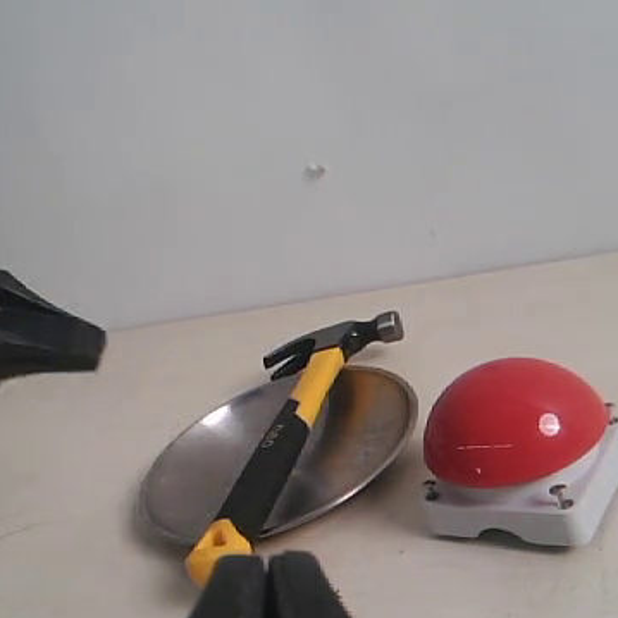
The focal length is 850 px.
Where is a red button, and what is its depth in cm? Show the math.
Pixel: (513, 420)
Endpoints: (427, 423), (606, 423)
Size in the image = 606 - 427 = 179 px
Physical size: about 8.6 cm
Depth = focal length * physical size / size in the image = 850 * 8.6 / 179 = 40.8 cm
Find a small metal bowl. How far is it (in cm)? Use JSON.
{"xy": [365, 426], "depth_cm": 58.1}
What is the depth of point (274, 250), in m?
0.841
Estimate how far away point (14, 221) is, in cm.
99.3
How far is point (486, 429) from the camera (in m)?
0.416
